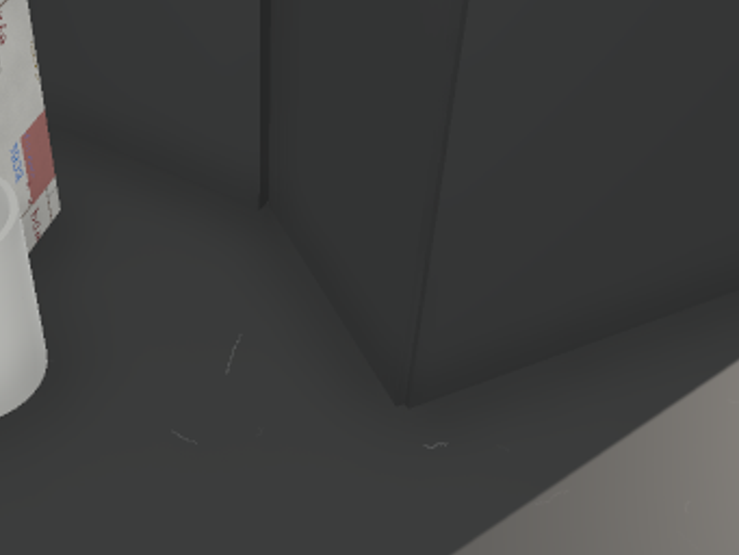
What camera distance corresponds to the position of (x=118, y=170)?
60.7 cm

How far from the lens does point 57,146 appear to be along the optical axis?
618mm

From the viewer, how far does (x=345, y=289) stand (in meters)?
0.520

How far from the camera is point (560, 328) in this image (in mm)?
515

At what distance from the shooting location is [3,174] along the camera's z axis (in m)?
0.509

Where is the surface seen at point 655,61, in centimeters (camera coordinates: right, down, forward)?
(11.1, -8.4, 41.6)

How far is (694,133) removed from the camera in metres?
0.459

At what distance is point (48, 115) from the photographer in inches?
24.47

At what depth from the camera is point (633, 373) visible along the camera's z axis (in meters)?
0.525

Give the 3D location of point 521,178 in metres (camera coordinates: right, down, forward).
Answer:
(0.060, -0.039, 0.426)

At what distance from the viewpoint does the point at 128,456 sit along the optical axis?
473mm
